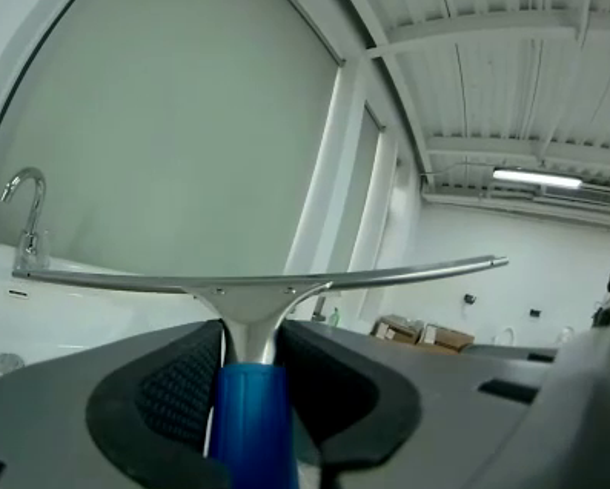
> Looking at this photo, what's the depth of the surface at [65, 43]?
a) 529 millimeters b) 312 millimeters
b
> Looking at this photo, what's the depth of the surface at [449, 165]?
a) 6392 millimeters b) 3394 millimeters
b
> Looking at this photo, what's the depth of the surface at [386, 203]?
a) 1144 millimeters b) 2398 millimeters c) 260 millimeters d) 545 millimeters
b
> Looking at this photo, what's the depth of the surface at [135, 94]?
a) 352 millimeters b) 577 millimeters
b
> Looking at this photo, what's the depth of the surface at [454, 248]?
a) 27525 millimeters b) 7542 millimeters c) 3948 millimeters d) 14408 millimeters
c
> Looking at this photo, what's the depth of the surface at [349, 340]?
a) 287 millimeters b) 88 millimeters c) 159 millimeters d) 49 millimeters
b
